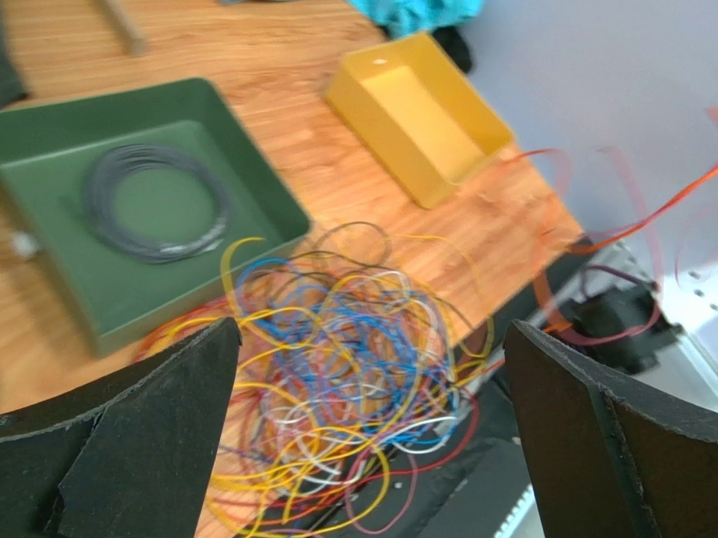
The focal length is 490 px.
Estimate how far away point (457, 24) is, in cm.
81.6
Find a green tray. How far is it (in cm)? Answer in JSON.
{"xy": [42, 143], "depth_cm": 39.3}
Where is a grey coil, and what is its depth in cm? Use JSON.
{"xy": [129, 159], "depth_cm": 43.5}
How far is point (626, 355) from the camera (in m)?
0.463
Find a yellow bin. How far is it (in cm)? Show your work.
Position in the image: (401, 94)
Opposite edges: (362, 50), (471, 176)
Apparent size = √((471 - 362)² + (176 - 50)²) = 167 px
True size ≈ 22.0 cm
Distance = focal length × true size / apparent size = 490 × 22.0 / 167 = 64.6 cm
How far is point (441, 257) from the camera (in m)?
0.580
